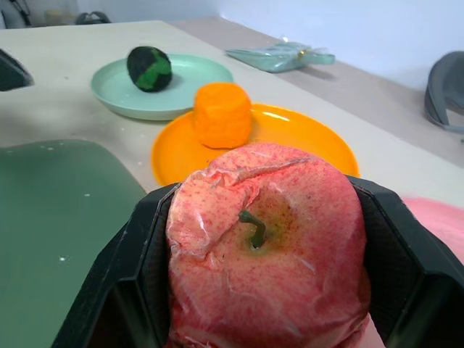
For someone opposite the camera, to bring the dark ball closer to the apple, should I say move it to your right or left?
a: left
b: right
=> a
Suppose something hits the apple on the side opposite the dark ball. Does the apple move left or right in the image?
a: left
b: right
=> a
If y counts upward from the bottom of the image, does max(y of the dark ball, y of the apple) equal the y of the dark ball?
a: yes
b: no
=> a
